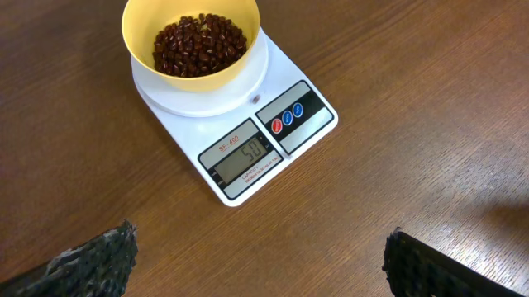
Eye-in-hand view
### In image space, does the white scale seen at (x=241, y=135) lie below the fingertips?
no

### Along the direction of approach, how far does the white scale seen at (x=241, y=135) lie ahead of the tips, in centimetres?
18.0 centimetres

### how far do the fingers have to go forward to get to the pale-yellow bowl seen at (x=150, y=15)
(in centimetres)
21.5 centimetres

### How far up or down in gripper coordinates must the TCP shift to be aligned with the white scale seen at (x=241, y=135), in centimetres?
3.6 centimetres down

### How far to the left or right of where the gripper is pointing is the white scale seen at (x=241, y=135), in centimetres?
2.3 centimetres to the left

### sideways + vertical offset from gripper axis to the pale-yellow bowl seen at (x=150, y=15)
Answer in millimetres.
110 millimetres to the left / 75 millimetres up

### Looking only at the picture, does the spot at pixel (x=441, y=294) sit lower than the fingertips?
yes

